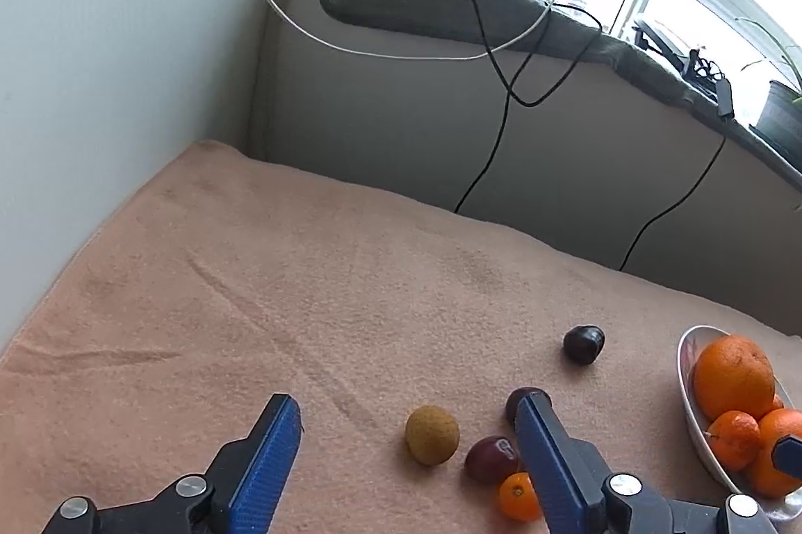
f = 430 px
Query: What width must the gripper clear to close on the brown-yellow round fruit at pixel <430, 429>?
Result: roughly 2.5 centimetres
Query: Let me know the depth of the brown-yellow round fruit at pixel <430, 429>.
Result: roughly 18.3 centimetres
